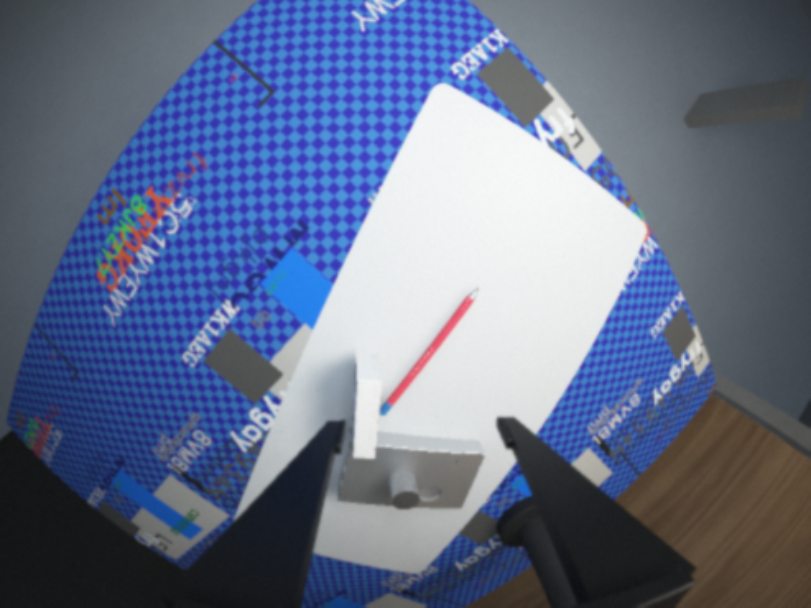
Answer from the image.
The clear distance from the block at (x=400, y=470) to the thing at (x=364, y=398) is 5 mm.
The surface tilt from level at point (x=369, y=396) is 0°.
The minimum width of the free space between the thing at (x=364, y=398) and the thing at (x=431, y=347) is 5 mm.
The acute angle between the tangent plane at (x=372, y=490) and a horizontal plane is 0°.
